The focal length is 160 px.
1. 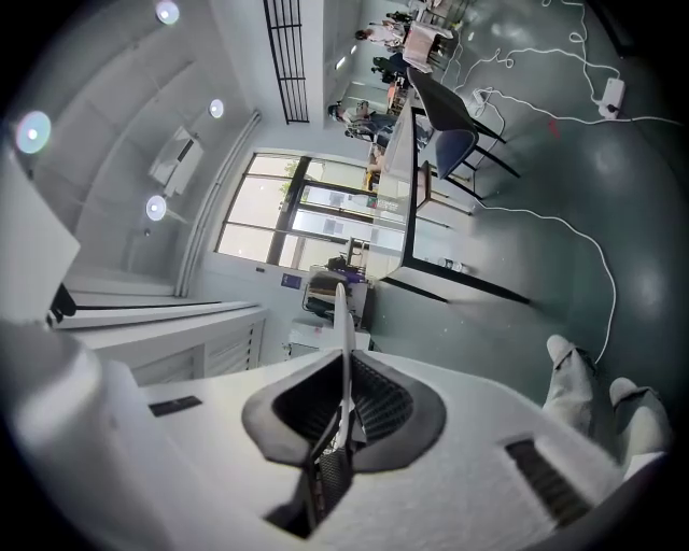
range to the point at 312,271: 3.51 m
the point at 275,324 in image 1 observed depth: 3.49 m
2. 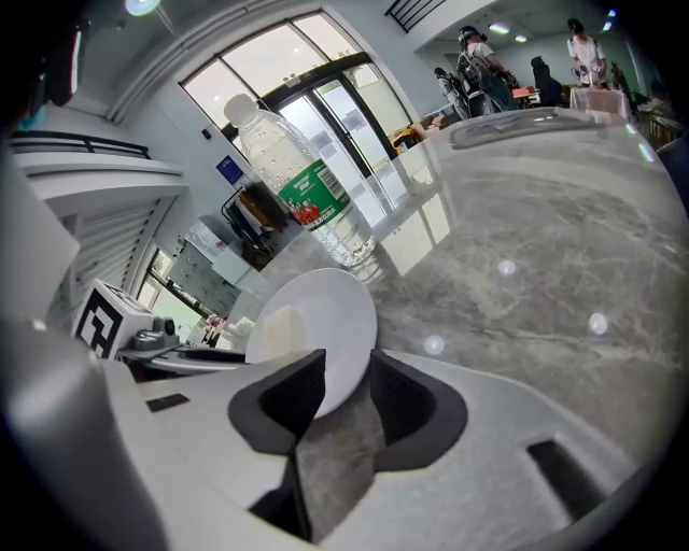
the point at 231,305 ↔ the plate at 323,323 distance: 3.32 m
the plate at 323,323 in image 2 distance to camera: 0.17 m
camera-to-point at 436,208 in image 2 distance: 0.18 m
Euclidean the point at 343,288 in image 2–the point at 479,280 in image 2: 0.12 m
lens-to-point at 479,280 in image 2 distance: 0.09 m
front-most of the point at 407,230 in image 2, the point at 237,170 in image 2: The point at 407,230 in image 2
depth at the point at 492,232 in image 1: 0.82 m
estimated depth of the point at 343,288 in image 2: 0.17 m
